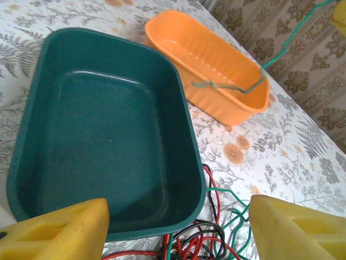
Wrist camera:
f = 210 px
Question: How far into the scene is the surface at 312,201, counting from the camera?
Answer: Depth: 37.4 cm.

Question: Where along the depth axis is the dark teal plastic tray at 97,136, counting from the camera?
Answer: Roughly 25.8 cm.

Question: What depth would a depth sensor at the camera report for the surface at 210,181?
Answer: The depth is 28.9 cm.

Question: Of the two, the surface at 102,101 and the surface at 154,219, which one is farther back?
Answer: The surface at 102,101 is the more distant one.

